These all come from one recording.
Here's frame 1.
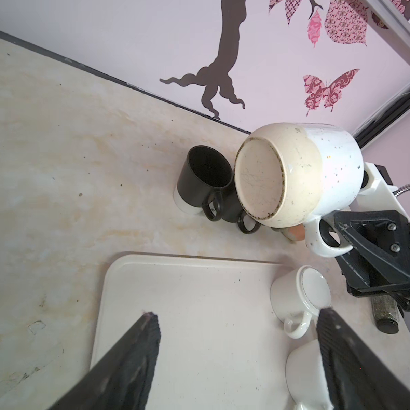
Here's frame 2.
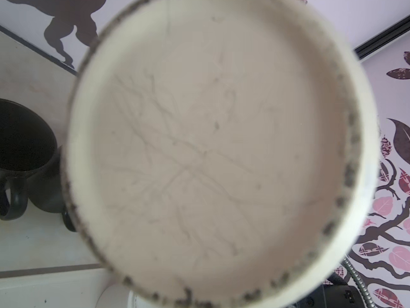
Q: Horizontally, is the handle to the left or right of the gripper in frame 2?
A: left
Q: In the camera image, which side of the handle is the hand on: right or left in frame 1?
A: left
